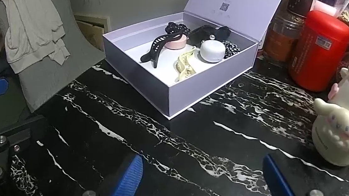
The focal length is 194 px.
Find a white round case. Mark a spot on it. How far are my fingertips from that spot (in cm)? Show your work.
Where the fingertips would meet: at (203, 156), depth ≈ 12.9 cm
White round case: at (212, 51), depth ≈ 37.1 cm
Forward = object depth - fingertip depth = 37.1 - 12.9 = 24.2 cm
Right of the fingertips ≈ 2.0 cm
Down from the fingertips ≈ -13.9 cm
Distance = sqrt(forward^2 + right^2 + down^2) = sqrt(24.2^2 + 2.0^2 + (-13.9)^2) = 28.0 cm
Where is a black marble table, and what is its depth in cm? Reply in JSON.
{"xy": [172, 144], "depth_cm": 24.7}
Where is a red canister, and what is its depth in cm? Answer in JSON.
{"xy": [319, 49], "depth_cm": 30.3}
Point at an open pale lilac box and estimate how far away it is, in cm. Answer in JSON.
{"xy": [213, 84], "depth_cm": 31.7}
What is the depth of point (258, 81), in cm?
36.8
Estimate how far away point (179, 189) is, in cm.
20.2
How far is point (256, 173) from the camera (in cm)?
22.5
